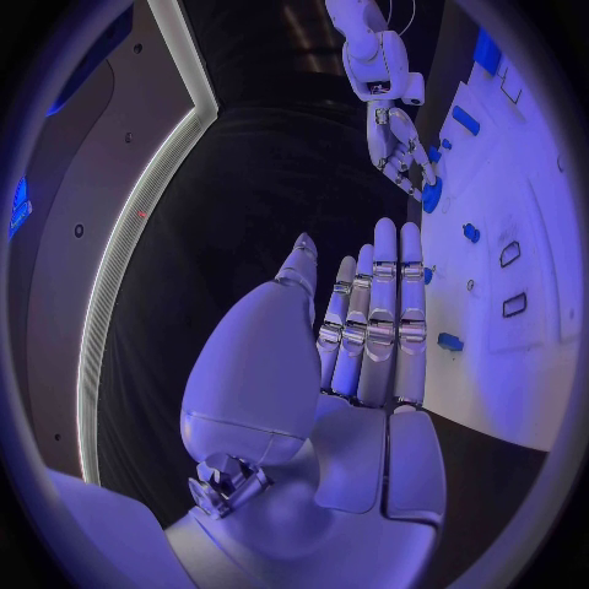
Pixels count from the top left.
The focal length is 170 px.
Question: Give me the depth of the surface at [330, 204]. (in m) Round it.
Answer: 0.67 m

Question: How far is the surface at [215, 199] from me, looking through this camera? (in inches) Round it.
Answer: 30 in

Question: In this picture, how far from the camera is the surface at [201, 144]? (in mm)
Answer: 938 mm

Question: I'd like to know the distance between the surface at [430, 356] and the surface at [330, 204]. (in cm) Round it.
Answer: 62 cm

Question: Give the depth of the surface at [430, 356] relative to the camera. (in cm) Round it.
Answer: 17 cm

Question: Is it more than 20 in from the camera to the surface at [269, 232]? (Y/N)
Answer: Y

